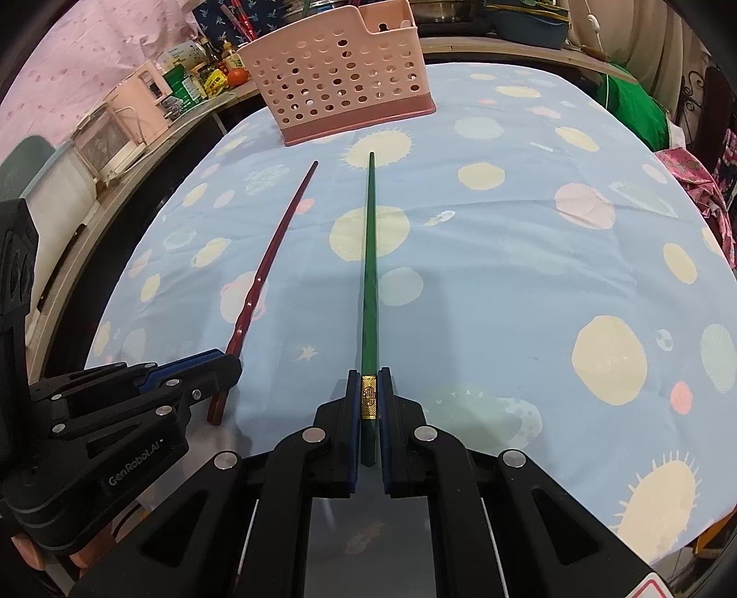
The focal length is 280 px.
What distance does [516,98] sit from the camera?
244mm

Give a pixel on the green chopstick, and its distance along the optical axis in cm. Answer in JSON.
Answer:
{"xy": [371, 257], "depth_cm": 16.2}

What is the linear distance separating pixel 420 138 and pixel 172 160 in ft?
2.139

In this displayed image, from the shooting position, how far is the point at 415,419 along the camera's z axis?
0.085 meters

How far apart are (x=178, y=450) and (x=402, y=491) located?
77 millimetres

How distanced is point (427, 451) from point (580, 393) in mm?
84

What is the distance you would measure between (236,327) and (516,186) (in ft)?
0.689

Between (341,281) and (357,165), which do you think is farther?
(357,165)

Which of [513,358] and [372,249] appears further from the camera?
[372,249]

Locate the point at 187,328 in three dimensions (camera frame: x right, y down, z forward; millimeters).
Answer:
(-139, 14, 184)

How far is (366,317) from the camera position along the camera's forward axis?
0.142 meters

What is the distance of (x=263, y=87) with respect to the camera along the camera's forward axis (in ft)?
0.748

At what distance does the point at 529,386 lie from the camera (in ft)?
0.355

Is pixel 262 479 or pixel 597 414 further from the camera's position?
pixel 597 414

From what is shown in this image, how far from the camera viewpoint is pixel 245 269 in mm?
195

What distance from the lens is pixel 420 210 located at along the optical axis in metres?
0.177

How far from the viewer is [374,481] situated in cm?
10.5

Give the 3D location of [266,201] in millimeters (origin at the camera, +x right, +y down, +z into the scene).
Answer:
(-95, -99, 237)
